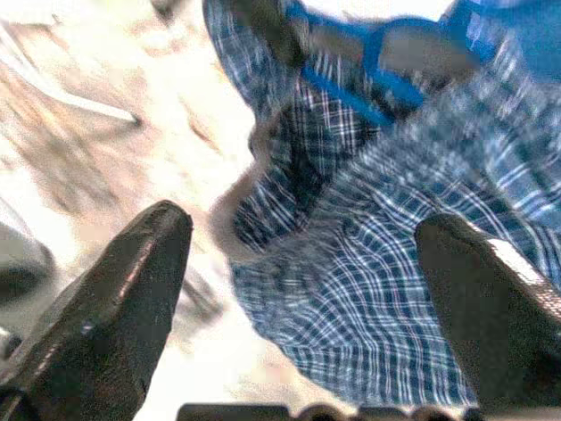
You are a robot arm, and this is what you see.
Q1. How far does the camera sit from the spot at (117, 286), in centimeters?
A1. I'd say 6 cm.

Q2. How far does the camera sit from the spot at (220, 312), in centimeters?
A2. I'd say 82 cm.

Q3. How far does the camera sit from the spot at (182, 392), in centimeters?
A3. I'd say 73 cm.

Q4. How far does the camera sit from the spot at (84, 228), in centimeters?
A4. I'd say 84 cm.

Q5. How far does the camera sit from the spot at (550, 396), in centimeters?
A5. I'd say 6 cm.

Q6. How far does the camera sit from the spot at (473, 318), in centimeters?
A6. I'd say 8 cm.

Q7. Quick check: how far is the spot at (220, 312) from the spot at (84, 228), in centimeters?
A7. About 37 cm, straight-line.

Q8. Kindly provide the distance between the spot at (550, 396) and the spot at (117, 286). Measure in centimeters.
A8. Just about 7 cm.

